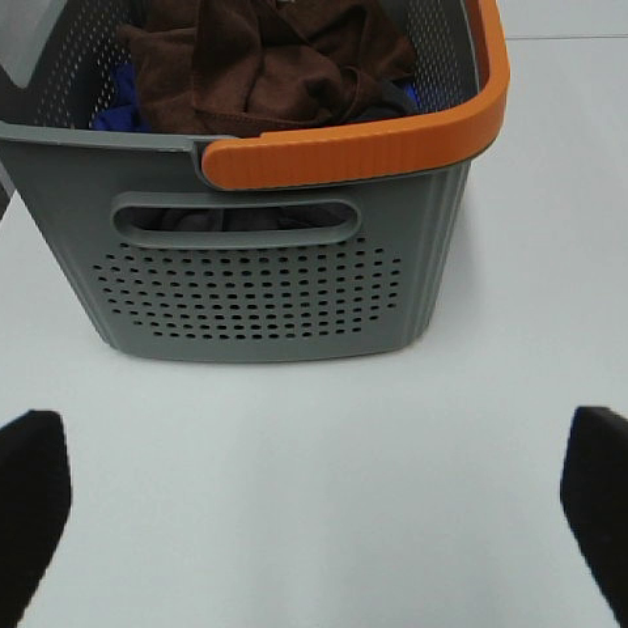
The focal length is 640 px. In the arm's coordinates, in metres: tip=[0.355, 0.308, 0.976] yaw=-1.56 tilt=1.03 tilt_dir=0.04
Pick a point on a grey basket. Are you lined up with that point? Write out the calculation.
Grey basket: pixel (254, 281)
Spot straight below the gripper: below the image
Error right in the image ≈ -0.039 m
Error up in the image ≈ 0.172 m
Image right, in the arm's axes = (cos(yaw), sin(yaw)) = (cos(-1.56), sin(-1.56)) = (0.011, -1.000)
Image up, in the arm's axes = (-sin(yaw), cos(yaw)) = (1.000, 0.011)
Move = error right * image right + error up * image up = -0.039 * (0.011, -1.000) + 0.172 * (1.000, 0.011) = (0.172, 0.041) m
Target = tip + move = (0.355, 0.308) + (0.172, 0.041) = (0.527, 0.349) m
Distance to move = sqrt(0.172^2 + 0.041^2) = 0.177 m
Lined up (within 0.02 m)? 0.177 >= 0.02, so no
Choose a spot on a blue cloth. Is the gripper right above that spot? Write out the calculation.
Blue cloth: pixel (121, 117)
Spot straight below the gripper: below the image
Error right in the image ≈ -0.143 m
Error up in the image ≈ 0.327 m
Image right, in the arm's axes = (cos(yaw), sin(yaw)) = (cos(-1.56), sin(-1.56)) = (0.011, -1.000)
Image up, in the arm's axes = (-sin(yaw), cos(yaw)) = (1.000, 0.011)
Move = error right * image right + error up * image up = -0.143 * (0.011, -1.000) + 0.327 * (1.000, 0.011) = (0.325, 0.147) m
Target = tip + move = (0.355, 0.308) + (0.325, 0.147) = (0.680, 0.455) m
Distance to move = sqrt(0.325^2 + 0.147^2) = 0.357 m
Lined up (within 0.02 m)? 0.357 >= 0.02, so no
